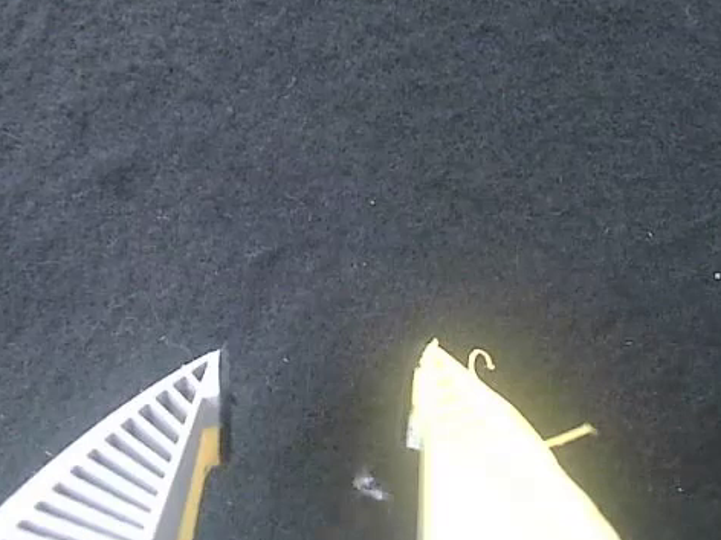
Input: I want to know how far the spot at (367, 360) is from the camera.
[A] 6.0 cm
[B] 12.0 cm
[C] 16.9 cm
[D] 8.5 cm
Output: [C] 16.9 cm
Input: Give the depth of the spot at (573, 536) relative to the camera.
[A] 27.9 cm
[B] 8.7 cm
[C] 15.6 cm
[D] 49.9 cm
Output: [B] 8.7 cm
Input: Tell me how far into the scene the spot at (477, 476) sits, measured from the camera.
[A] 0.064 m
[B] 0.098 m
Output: [B] 0.098 m
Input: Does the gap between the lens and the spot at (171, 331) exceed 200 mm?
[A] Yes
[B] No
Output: [B] No
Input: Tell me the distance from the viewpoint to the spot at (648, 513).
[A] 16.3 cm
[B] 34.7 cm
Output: [A] 16.3 cm
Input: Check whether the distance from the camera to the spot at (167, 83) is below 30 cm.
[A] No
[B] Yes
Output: [B] Yes
